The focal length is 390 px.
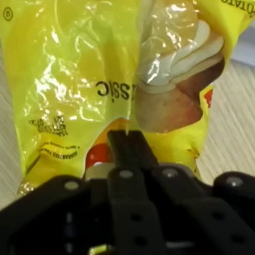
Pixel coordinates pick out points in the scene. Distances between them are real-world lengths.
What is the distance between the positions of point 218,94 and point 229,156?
0.136 ft

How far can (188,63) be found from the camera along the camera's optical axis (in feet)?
0.546

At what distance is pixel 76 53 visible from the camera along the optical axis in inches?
6.46

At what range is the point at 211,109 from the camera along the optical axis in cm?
24.7

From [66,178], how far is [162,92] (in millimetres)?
63

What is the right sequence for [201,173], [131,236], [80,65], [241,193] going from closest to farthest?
[131,236], [241,193], [80,65], [201,173]

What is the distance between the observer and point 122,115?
0.553 feet

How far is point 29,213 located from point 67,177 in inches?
0.90

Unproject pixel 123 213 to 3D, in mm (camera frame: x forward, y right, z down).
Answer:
(99, -1, 21)

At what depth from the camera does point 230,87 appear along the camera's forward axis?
245mm

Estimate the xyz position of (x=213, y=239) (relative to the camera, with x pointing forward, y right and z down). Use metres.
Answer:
(0.093, 0.019, 0.025)

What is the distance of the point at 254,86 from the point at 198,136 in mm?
87

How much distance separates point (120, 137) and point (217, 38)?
0.056 m

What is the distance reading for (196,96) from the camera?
0.562 ft

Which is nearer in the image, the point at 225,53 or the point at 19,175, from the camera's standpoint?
the point at 225,53

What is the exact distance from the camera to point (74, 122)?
6.72 inches

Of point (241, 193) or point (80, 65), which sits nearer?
point (241, 193)

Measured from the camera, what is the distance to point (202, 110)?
0.571 ft

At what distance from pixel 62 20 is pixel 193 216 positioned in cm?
10.0

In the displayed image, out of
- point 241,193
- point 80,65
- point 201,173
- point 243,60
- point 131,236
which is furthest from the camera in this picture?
point 201,173

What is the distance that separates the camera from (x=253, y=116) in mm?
254

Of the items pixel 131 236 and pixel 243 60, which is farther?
pixel 243 60

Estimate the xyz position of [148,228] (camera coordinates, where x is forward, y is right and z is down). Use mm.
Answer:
(94, 4, 23)
